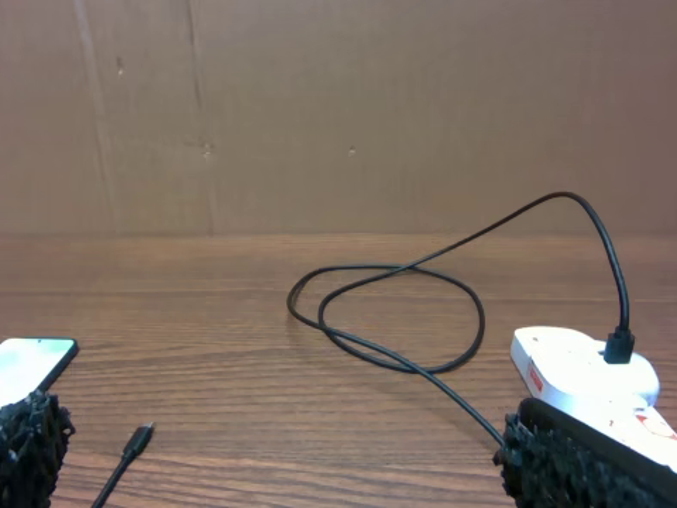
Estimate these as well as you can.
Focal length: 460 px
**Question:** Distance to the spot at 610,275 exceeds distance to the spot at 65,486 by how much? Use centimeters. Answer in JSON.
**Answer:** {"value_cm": 24}

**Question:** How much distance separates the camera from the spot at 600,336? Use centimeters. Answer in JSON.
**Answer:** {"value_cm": 42}

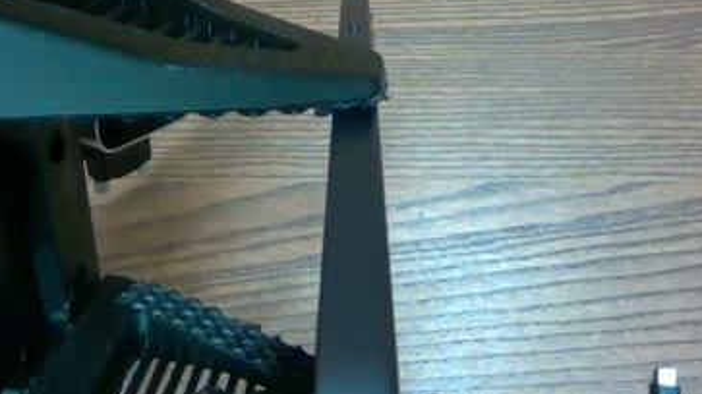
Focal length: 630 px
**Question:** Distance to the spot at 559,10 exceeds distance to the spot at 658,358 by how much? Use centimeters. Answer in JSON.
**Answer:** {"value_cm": 6}

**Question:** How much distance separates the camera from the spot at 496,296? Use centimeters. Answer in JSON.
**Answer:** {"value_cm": 32}

